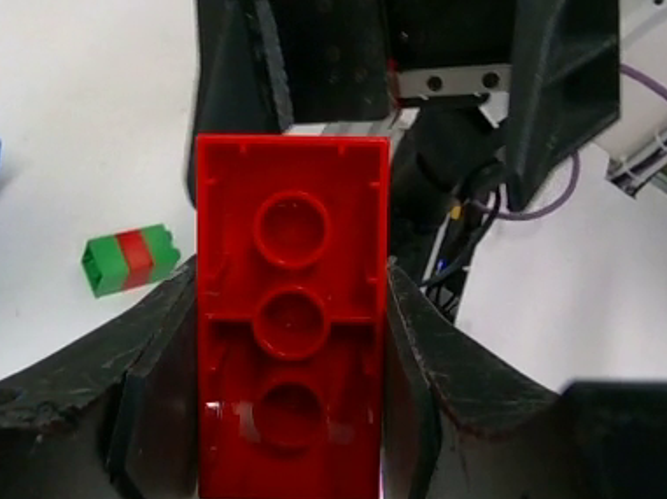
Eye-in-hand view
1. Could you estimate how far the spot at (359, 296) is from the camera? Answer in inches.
About 4.7 inches.
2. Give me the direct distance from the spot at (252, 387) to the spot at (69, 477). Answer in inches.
About 2.3 inches.
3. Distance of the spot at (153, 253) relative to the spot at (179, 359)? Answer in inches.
About 15.7 inches.
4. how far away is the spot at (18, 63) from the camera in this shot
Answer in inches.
About 22.2 inches.
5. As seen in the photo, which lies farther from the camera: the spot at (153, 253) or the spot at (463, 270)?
The spot at (463, 270).
